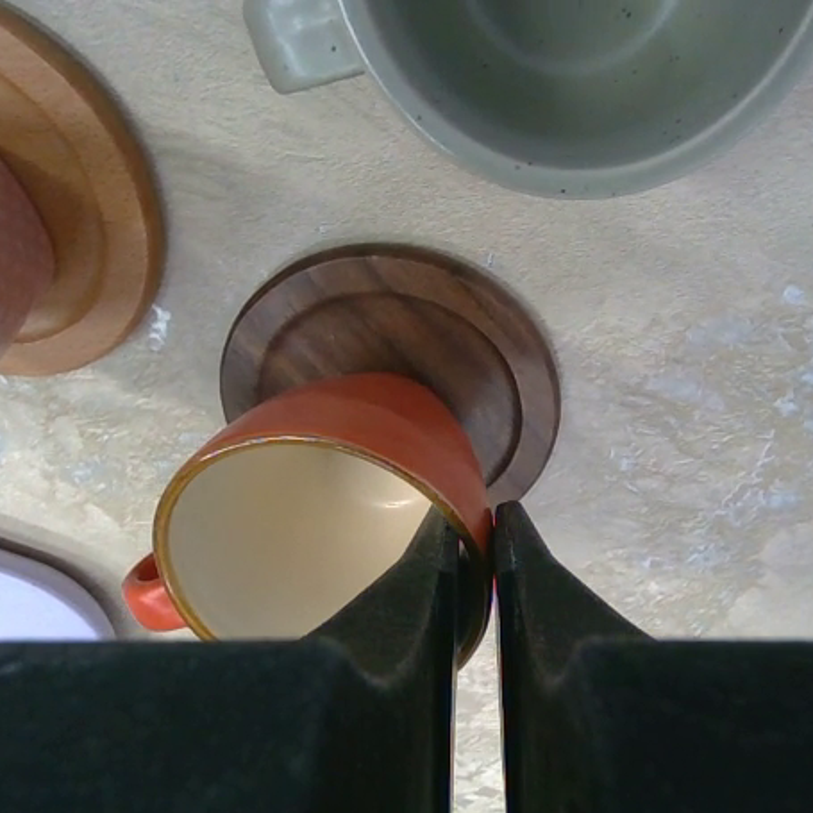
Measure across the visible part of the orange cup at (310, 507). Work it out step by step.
Actual span ≈ 6.0 cm
Endpoints: (162, 494), (490, 523)
Apparent span = √((490 - 162)² + (523 - 494)²) = 329 px
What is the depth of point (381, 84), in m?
0.10
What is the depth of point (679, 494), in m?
0.21
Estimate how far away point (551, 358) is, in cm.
17.8
